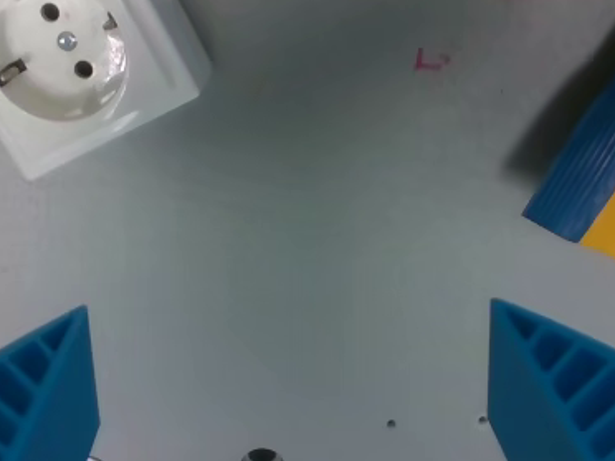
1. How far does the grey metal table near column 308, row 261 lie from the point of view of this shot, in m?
About 0.379 metres
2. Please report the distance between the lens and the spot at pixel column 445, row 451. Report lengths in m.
About 0.416 metres
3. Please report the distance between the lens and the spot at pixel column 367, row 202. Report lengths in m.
About 0.370 metres
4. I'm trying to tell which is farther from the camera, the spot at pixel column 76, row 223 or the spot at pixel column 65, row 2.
The spot at pixel column 76, row 223
